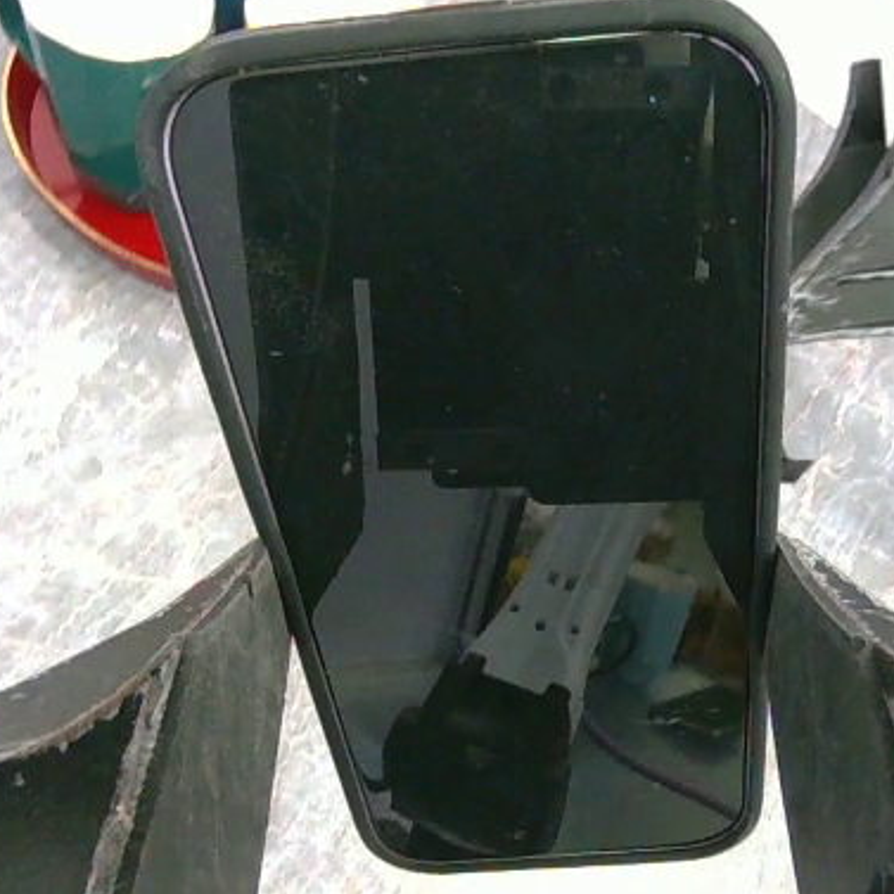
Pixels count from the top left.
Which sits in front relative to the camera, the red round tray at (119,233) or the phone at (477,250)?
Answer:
phone
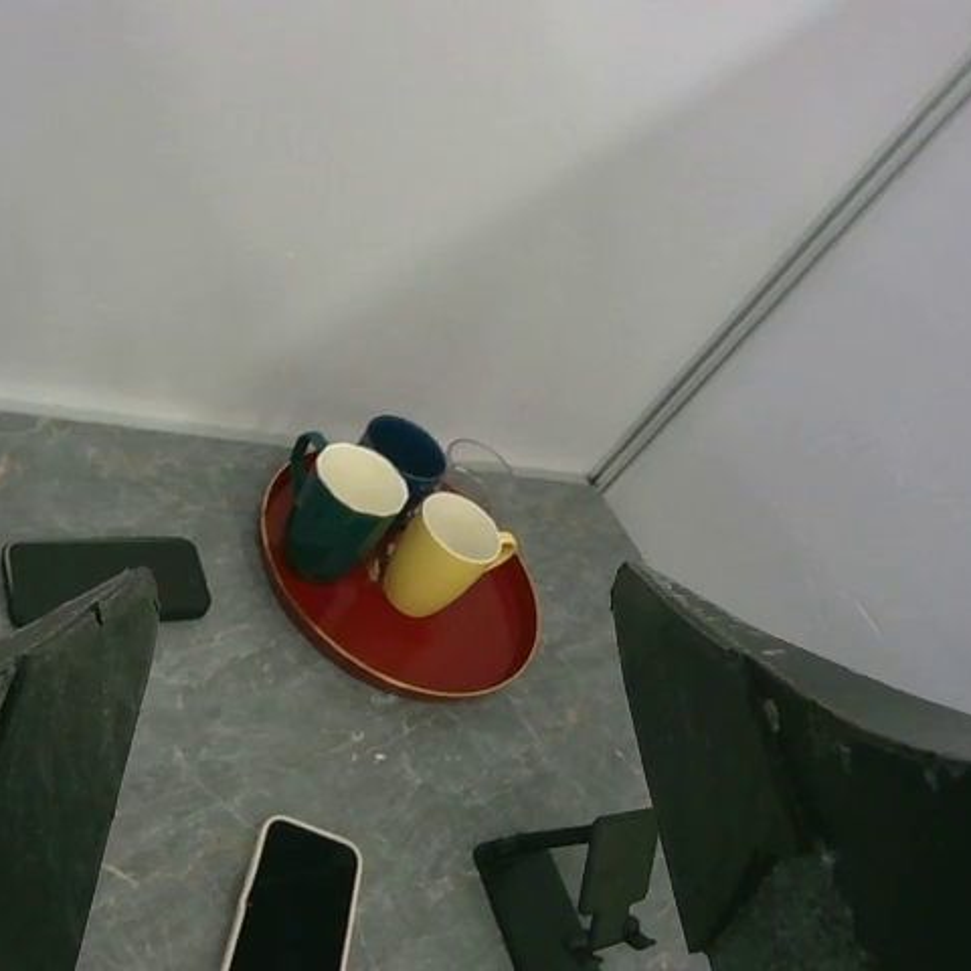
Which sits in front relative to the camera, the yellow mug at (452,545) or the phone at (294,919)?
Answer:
phone
